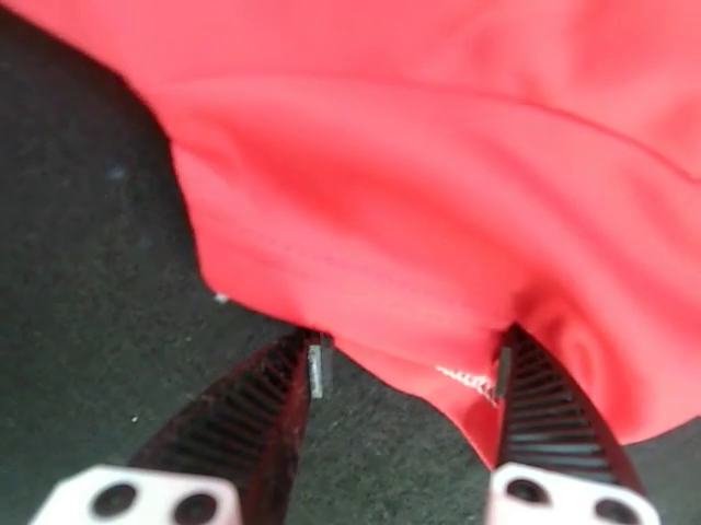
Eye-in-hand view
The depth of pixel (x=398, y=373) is 118 millimetres.
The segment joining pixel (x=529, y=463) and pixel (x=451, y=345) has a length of 37 millimetres.
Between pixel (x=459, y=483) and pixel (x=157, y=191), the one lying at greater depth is pixel (x=459, y=483).
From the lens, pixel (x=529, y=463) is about 83 millimetres away.
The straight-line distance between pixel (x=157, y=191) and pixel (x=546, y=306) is 92 millimetres.
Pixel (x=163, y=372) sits 125 millimetres from the camera.
